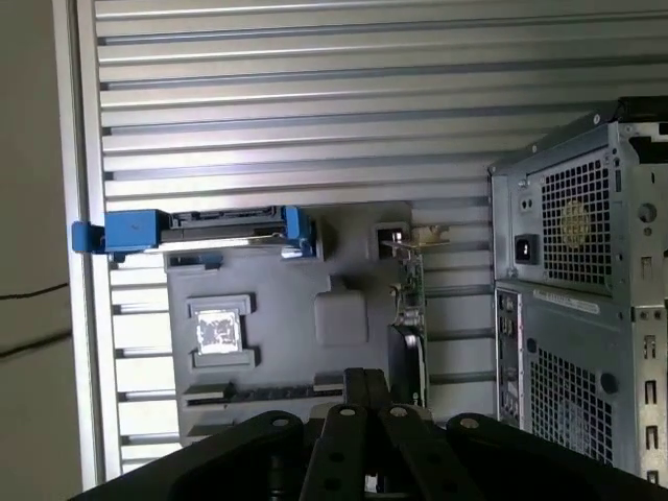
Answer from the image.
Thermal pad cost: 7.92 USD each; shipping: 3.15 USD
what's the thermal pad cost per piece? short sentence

The thermal pad costs 7.92 USD each.

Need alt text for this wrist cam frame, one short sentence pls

A black gripper hovers over a grey tray of computer parts, with an open-sided metal PC case on the right.

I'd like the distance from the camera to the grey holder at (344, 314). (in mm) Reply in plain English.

Seen from the camera, the grey holder at (344, 314) lies at a depth of 221 mm.

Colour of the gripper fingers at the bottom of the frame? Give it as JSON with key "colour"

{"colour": "black"}

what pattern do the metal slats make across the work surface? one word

Stripes

